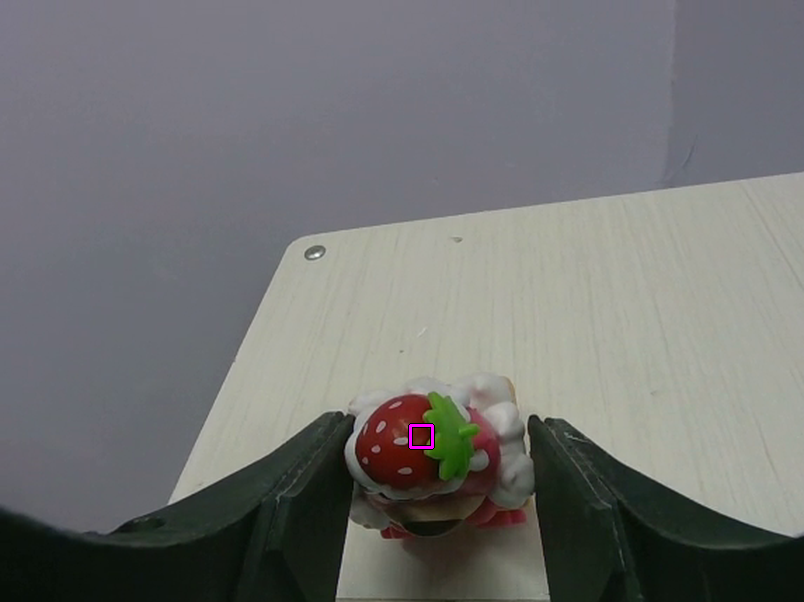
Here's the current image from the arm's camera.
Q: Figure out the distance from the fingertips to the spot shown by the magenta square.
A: 3.8 cm.
